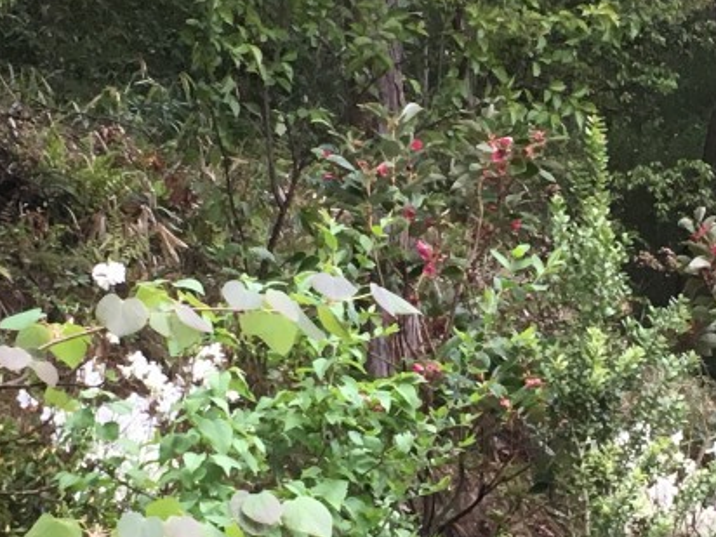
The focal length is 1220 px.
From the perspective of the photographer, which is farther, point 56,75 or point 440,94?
point 56,75

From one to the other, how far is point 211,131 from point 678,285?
6710 mm

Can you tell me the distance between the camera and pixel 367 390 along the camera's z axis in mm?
2021

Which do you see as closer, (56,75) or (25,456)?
(25,456)

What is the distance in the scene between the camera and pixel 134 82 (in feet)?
26.6

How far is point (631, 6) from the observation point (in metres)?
7.06

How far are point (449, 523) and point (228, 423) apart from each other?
2.57m

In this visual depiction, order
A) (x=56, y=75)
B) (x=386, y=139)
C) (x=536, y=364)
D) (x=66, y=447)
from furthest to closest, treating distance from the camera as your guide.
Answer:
(x=56, y=75), (x=386, y=139), (x=536, y=364), (x=66, y=447)

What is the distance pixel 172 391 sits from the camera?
8.37 ft

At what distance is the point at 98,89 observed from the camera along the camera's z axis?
8627 mm

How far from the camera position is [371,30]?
4.69 m

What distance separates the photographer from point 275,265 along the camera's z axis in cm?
417

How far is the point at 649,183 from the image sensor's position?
1176 centimetres

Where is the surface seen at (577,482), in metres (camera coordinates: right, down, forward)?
(0.56, 0.55, 3.05)

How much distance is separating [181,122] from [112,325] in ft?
20.9

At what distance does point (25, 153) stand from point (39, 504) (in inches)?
134

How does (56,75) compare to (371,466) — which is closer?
(371,466)

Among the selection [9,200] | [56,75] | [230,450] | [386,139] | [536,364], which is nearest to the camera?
[230,450]

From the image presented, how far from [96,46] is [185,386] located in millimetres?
7605

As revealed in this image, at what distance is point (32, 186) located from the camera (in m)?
6.29

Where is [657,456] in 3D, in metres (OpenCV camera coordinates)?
(0.78, 0.49, 3.10)

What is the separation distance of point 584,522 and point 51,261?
3.32 metres

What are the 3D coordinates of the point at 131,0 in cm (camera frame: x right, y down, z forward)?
(-188, -225, 1067)
